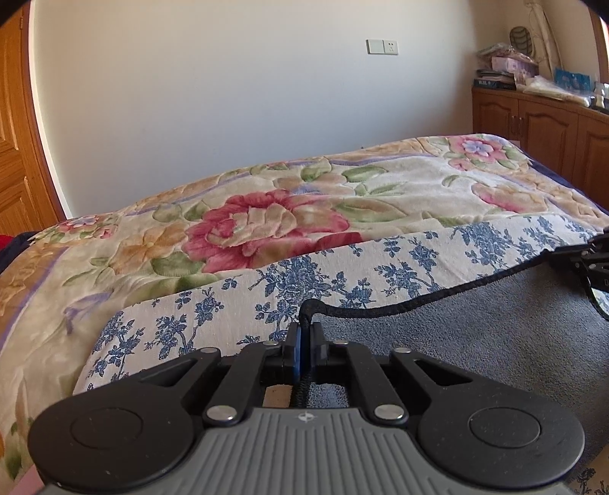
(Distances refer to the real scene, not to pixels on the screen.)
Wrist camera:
Q1. I'm wondering how far pixel (389,361) is from pixel (362,178).
A1. 472 mm.

Q2. I'm wondering how far pixel (378,130) is from pixel (332,126).
A2. 230 mm.

Q3. I'm wondering how far pixel (86,125) is from pixel (204,364).
A3. 1521 mm.

Q4. Tell me the distance from the viewpoint to pixel (103,78).
A4. 840 mm.

Q5. Checking: how far is pixel (332,126) from my camera right now?
A5. 1207 mm.

